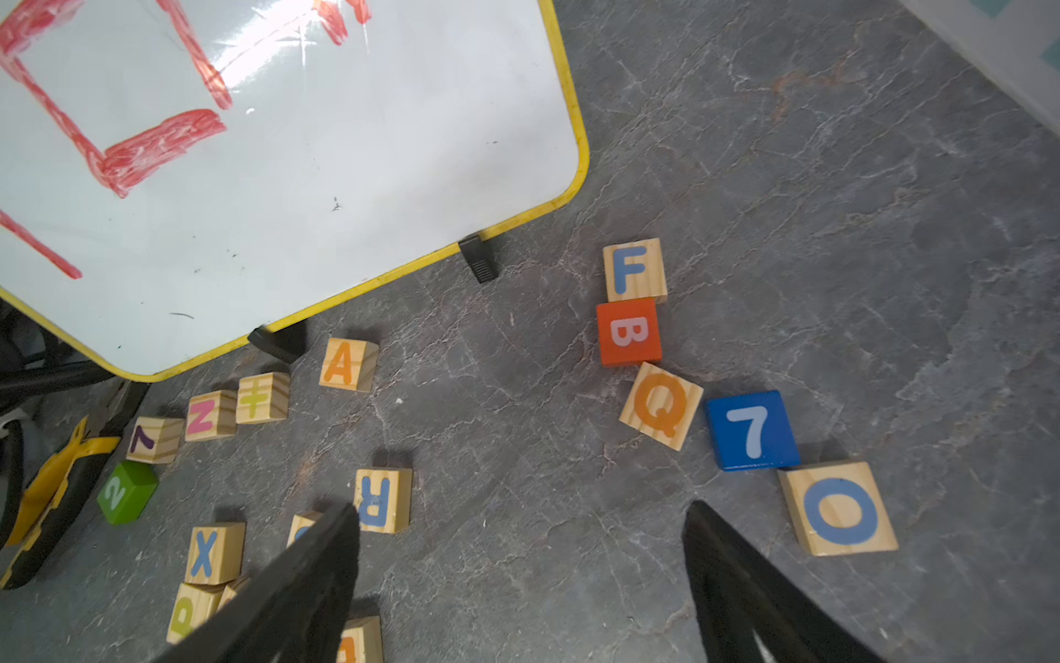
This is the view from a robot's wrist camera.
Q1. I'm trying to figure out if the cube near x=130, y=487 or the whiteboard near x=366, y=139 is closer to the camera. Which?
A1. The whiteboard

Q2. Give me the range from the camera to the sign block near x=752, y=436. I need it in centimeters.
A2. 16 centimeters

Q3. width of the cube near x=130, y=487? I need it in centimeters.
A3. 3 centimeters

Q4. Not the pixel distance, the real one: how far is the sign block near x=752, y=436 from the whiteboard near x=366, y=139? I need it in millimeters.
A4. 229 millimeters

